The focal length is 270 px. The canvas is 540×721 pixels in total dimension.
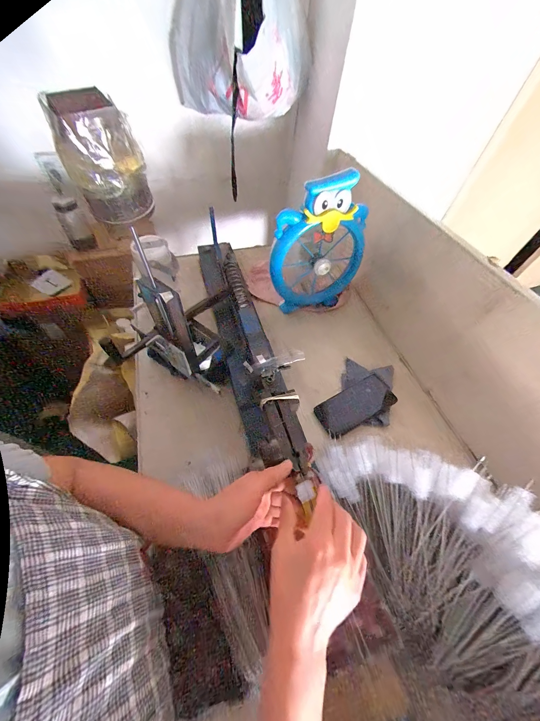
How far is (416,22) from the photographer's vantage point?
649 mm

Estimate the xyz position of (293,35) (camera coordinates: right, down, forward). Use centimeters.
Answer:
(5.5, -76.1, 62.2)

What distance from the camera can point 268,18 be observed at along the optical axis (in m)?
0.536

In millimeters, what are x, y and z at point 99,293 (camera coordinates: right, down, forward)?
(-761, -300, 1188)

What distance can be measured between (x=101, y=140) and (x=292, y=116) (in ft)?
2.919

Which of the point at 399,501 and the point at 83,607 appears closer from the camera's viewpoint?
the point at 83,607

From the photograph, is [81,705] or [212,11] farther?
[212,11]

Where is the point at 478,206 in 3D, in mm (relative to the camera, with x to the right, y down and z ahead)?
(1354, -995, 1723)

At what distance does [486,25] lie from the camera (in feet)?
2.466

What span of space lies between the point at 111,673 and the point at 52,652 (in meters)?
0.053

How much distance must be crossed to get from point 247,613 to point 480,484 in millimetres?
346

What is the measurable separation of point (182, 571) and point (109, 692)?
0.183 meters

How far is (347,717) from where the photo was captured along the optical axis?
296 mm

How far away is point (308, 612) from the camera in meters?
0.231

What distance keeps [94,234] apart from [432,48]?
1159 millimetres

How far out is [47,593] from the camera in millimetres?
191

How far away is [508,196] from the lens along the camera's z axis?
1.636 m

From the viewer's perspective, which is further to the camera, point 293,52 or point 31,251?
point 31,251

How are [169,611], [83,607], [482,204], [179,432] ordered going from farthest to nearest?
[482,204]
[179,432]
[169,611]
[83,607]

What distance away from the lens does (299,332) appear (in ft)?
2.390

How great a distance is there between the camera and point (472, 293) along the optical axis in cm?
47.6

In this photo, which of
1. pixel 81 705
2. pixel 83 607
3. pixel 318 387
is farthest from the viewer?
pixel 318 387

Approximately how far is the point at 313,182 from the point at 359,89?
407 mm
